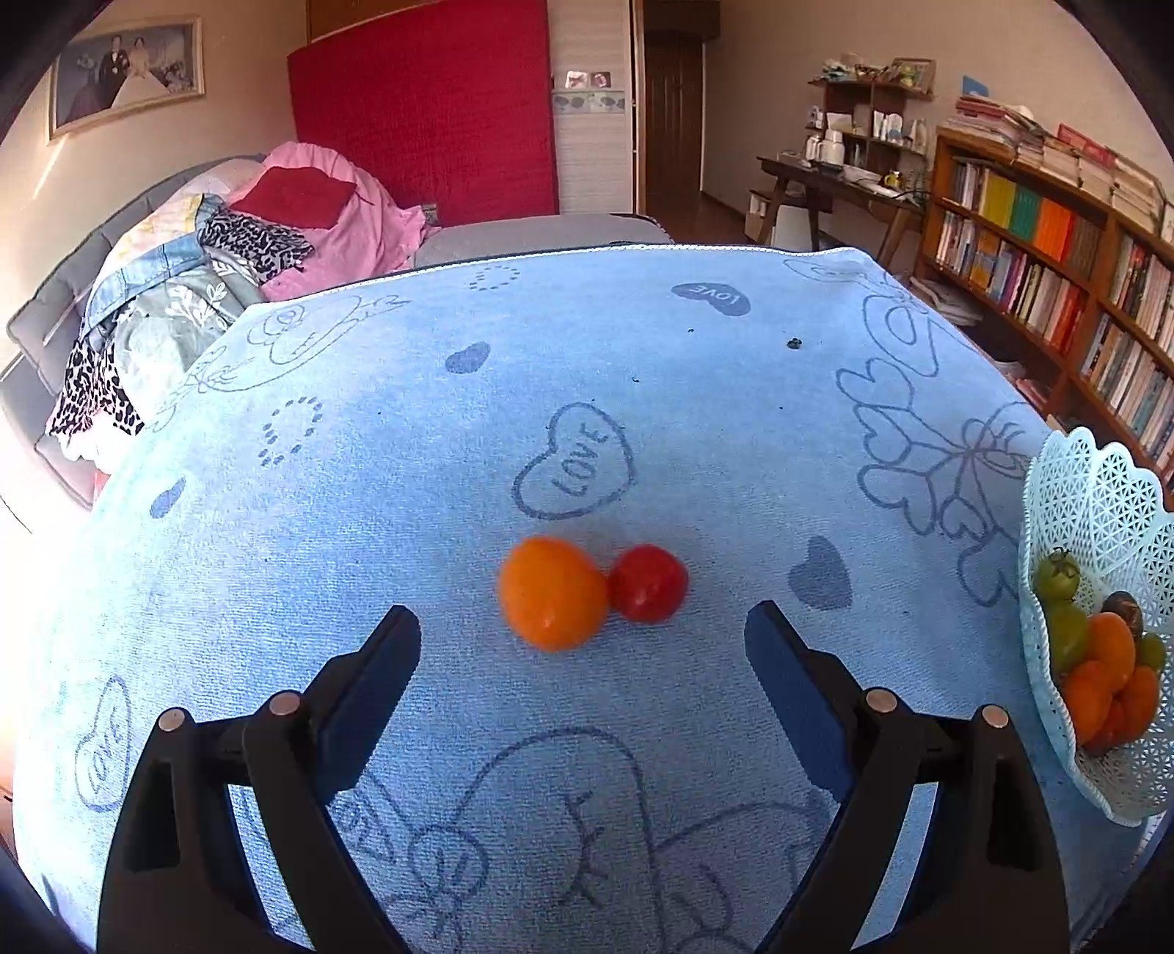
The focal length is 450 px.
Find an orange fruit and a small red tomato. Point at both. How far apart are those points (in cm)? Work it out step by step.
Orange fruit: at (549, 600), depth ≈ 14.3 cm
Small red tomato: at (649, 584), depth ≈ 15.1 cm
Difference across the image ≈ 3.3 cm
Depth difference = 15.1 − 14.3 = 0.8 cm
Straight-line distance = √(difference across the image² + depth difference²) = √(3.3² + 0.8²) = 3.4 cm
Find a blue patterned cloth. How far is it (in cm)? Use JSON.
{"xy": [660, 412], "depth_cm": 24.6}
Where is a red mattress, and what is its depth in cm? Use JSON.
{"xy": [425, 110], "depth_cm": 198.0}
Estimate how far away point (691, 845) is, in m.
0.105
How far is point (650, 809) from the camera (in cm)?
11.5
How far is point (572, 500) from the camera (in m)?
0.205
